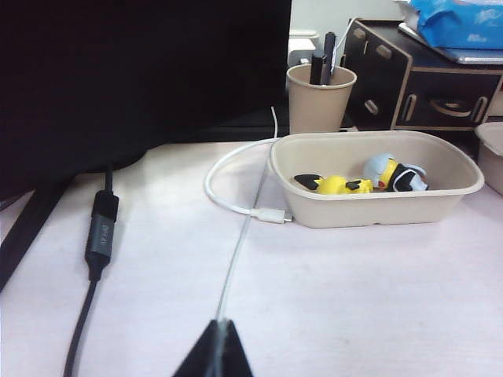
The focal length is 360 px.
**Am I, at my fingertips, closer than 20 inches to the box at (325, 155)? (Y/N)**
Y.

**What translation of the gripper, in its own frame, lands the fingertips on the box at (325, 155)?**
Right 3.1 inches, then down 2.9 inches, then forward 11.5 inches.

